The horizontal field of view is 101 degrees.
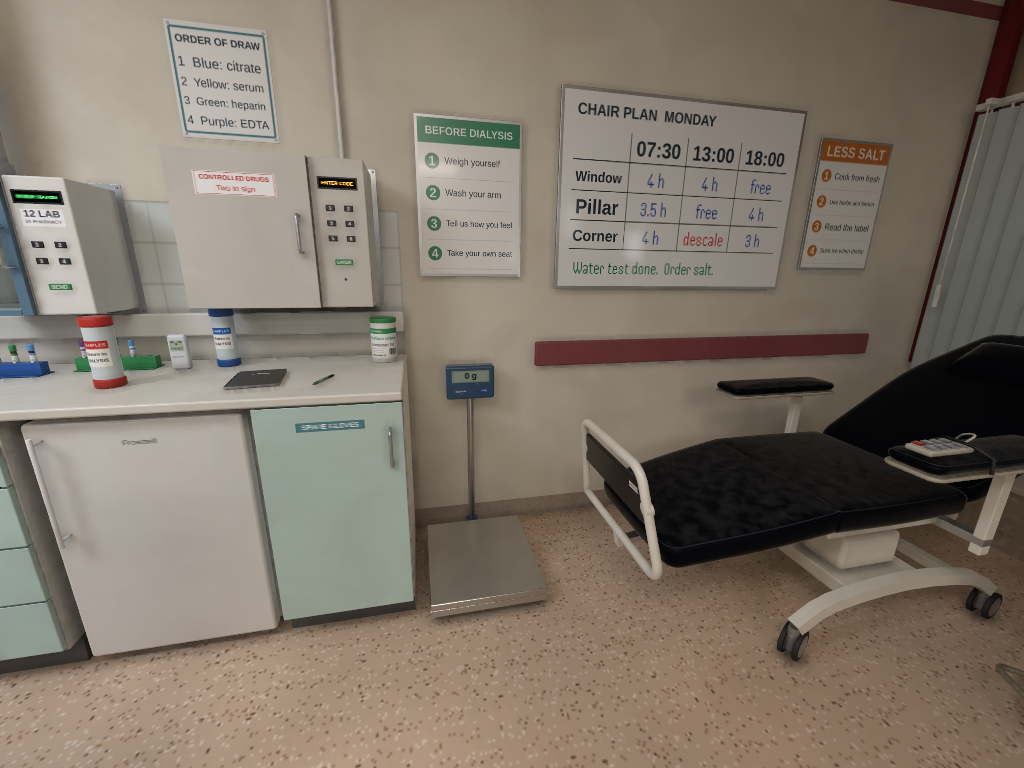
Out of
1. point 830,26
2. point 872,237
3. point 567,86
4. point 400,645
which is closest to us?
point 400,645

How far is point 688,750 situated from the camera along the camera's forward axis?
3.815 ft

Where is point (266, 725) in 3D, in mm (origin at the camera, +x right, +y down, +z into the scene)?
(-707, 983, 1212)

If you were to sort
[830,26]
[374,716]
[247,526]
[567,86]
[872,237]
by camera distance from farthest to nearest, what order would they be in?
[872,237], [830,26], [567,86], [247,526], [374,716]

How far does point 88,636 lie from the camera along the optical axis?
134.6 cm

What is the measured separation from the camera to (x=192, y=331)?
5.467 ft

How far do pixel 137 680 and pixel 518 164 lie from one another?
2.279m

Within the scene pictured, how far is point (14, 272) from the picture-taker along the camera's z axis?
1319 millimetres

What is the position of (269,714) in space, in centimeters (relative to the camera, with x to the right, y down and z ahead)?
(-71.5, 97.5, 124.2)

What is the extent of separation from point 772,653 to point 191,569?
1.971 meters

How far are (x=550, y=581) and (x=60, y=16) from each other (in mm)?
2647

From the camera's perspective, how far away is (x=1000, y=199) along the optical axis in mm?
2076

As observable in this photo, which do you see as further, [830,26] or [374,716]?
[830,26]

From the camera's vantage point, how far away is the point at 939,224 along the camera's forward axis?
7.733 feet

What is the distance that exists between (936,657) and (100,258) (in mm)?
3183

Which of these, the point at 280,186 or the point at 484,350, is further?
the point at 484,350

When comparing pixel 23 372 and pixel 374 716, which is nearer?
pixel 374 716

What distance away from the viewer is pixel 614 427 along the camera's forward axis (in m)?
2.245

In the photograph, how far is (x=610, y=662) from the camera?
4.658 ft

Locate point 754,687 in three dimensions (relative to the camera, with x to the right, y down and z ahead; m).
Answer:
(0.773, 0.967, 1.341)

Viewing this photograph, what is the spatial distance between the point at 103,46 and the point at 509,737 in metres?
2.546

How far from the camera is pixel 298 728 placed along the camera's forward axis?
1205 mm

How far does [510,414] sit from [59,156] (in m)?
1.937
